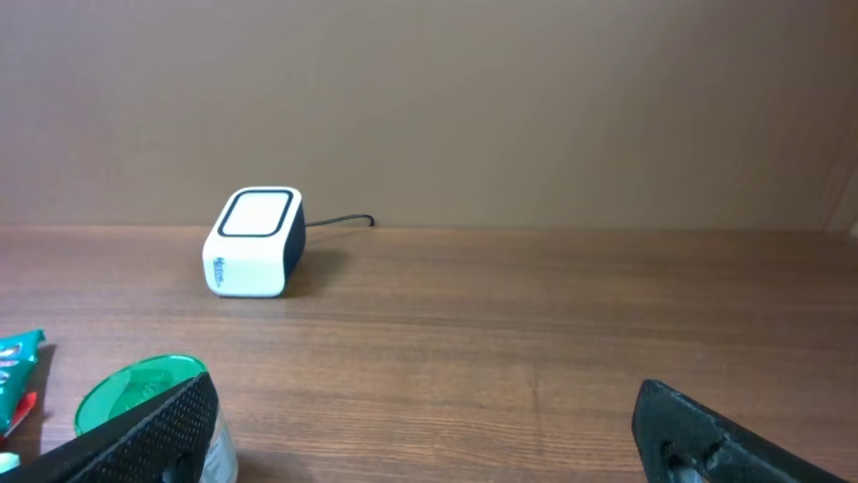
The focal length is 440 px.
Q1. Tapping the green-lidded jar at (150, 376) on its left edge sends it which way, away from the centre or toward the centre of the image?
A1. toward the centre

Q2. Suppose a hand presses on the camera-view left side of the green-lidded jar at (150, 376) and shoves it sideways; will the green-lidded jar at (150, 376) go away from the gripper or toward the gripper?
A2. toward the gripper

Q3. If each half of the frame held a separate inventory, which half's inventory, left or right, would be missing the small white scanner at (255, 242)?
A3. right

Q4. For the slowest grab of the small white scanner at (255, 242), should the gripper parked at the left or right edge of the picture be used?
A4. right

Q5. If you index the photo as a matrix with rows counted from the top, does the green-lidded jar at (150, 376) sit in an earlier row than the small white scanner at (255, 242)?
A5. no

